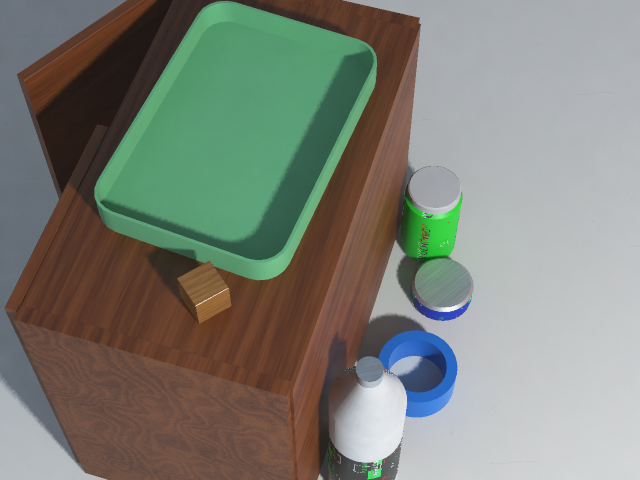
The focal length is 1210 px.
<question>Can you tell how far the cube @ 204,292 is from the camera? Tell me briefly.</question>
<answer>3.9 feet from the camera.</answer>
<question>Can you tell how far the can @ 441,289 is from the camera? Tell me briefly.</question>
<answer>5.4 feet from the camera.</answer>
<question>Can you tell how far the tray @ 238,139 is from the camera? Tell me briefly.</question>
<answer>4.3 feet from the camera.</answer>
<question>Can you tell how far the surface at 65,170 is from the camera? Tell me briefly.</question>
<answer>5.0 feet from the camera.</answer>
